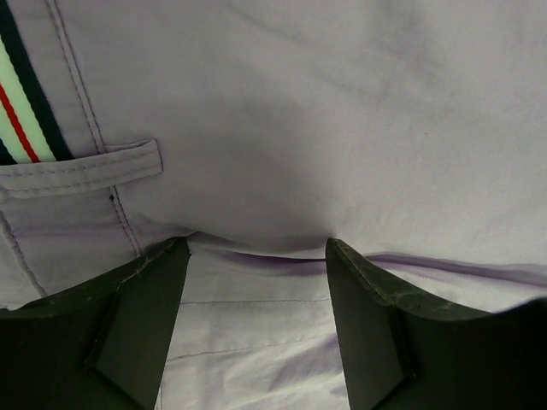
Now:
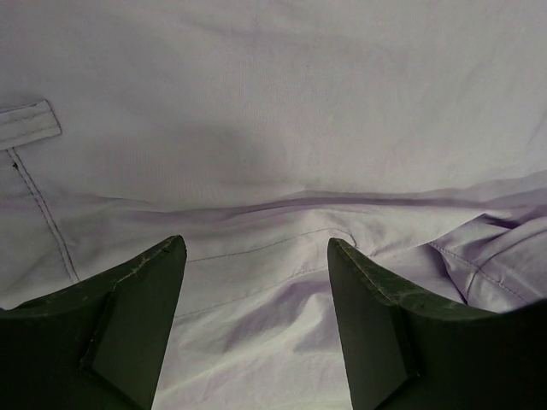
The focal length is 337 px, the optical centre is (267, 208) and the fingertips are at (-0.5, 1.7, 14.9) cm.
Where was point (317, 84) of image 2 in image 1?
[431, 152]
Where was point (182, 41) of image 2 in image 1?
[305, 94]
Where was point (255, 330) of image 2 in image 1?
[301, 374]
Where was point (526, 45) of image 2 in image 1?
out of view
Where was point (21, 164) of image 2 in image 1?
[117, 196]
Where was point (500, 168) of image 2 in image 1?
out of view
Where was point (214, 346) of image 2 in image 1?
[259, 383]
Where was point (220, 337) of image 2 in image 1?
[266, 375]
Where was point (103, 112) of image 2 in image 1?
[208, 156]
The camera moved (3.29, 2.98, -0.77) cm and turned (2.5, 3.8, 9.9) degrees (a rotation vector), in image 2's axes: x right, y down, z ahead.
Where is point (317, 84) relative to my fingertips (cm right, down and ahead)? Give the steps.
Same point in image 1: (431, 152)
Lens distortion: small
With the camera's turn undone = (431, 152) rotated by (-2.5, -3.8, -9.9) degrees = (393, 144)
Parallax in x = 393 - 317 = 76 px
Pixels from centre = 393 - 267 = 126 px
Depth = (focal length × move right - pixels from centre × move ahead) / parallax = (337 × 3.29 - 126 × (-0.77)) / 76 = (1108.73 - (-97.02)) / 76 = 1205.75 / 76 = 15.9 cm
Right of the camera = (x - centre x) × depth / focal length = (317 - 267) × 15.9 / 337 = 2.4 cm
Down from the camera = (y - centre y) × depth / focal length = (84 - 208) × 15.9 / 337 = -5.9 cm
From the fingertips = (right, down, depth) - fingertips = (2.4, -5.9, 15.9) - (-0.5, 1.7, 14.9) = (2.9, -7.6, 1.0) cm
If I closed now, would that point be between the fingertips? no
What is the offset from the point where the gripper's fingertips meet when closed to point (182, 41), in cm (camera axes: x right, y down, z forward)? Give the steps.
Same point in image 1: (305, 94)
Lens distortion: small
With the camera's turn undone = (305, 94) rotated by (-2.5, -3.8, -9.9) degrees = (264, 108)
Parallax in x = 264 - 182 = 82 px
Pixels from centre = 264 - 267 = -3 px
Depth = (focal length × move right - pixels from centre × move ahead) / parallax = (337 × 3.29 - (-3) × (-0.77)) / 82 = (1108.73 - 2.31) / 82 = 1106.42 / 82 = 13.5 cm
Right of the camera = (x - centre x) × depth / focal length = (182 - 267) × 13.5 / 337 = -3.4 cm
Down from the camera = (y - centre y) × depth / focal length = (41 - 208) × 13.5 / 337 = -6.7 cm
From the fingertips = (right, down, depth) - fingertips = (-3.4, -6.7, 13.5) - (-0.5, 1.7, 14.9) = (-2.9, -8.4, -1.4) cm
If I closed now, would that point be between the fingertips? no
